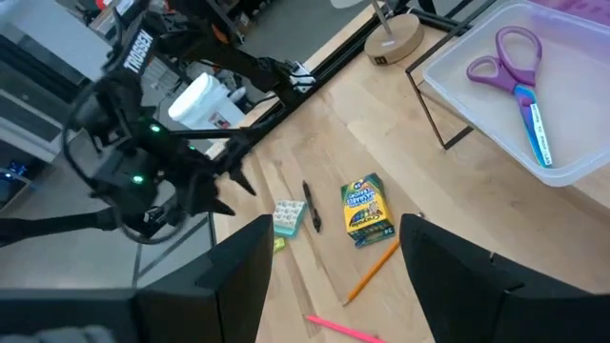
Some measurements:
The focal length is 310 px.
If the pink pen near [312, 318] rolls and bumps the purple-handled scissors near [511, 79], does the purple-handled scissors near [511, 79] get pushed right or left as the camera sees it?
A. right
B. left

A. right

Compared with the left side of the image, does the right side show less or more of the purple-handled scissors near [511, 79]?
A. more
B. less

A. more

